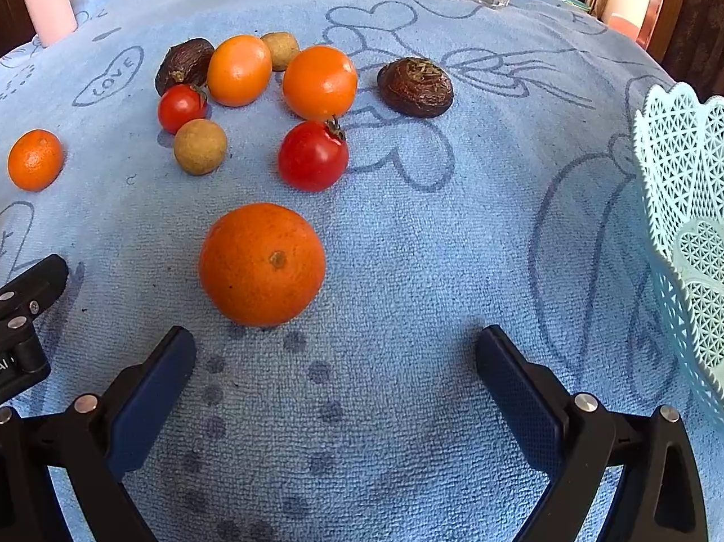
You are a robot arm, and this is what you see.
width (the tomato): 2.9cm
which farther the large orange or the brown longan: The brown longan
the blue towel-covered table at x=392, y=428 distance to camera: 8.9cm
